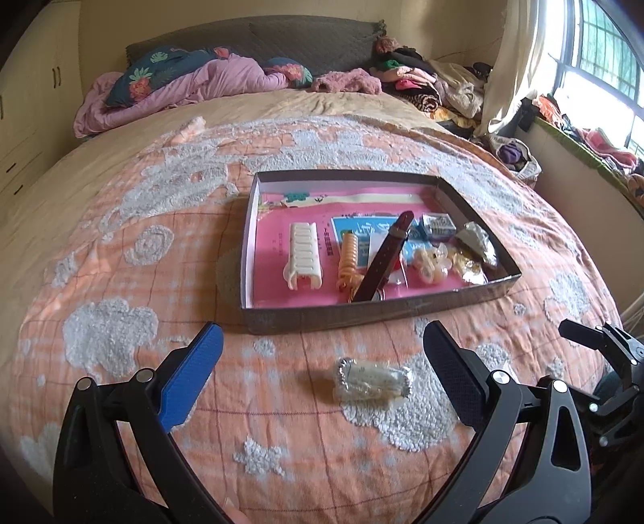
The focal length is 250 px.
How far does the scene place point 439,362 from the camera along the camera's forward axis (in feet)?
0.295

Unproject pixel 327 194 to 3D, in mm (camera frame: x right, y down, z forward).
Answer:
(9, -93, 361)

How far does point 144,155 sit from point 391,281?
0.638 m

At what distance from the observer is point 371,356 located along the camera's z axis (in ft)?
0.637

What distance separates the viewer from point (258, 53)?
4.449ft

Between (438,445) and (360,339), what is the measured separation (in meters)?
0.119

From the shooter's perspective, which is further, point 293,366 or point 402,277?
point 402,277

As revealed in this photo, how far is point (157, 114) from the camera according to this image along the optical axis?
3.111 ft

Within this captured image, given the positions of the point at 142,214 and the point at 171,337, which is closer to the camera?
the point at 171,337

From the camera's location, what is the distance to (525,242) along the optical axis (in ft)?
1.046

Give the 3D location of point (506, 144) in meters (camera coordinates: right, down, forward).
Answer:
(1.206, -0.736, 1.162)

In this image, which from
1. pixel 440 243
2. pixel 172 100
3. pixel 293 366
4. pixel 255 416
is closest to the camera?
pixel 255 416

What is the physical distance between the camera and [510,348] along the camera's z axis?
0.199m

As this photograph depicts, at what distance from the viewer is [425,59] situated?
1405 millimetres

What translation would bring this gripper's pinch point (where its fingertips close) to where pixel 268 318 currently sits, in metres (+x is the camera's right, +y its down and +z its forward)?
(-0.041, 0.012, 0.054)

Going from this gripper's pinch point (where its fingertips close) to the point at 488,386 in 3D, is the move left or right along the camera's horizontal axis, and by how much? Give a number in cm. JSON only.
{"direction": "right", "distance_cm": 5.5}

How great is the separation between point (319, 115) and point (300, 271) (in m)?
0.729

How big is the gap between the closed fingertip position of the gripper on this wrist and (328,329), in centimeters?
8.4

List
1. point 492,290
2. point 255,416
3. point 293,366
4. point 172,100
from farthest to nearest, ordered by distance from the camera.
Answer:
1. point 172,100
2. point 492,290
3. point 293,366
4. point 255,416

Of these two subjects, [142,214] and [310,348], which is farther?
[142,214]

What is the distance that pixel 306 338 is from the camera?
0.202 m

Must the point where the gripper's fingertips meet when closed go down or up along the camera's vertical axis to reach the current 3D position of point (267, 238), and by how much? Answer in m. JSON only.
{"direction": "up", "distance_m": 0.056}

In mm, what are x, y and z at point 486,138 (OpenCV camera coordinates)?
(1114, -801, 1267)

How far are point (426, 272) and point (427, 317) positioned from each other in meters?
0.047

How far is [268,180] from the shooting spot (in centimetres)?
34.0

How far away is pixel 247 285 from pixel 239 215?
135 millimetres

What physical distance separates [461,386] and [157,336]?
231mm
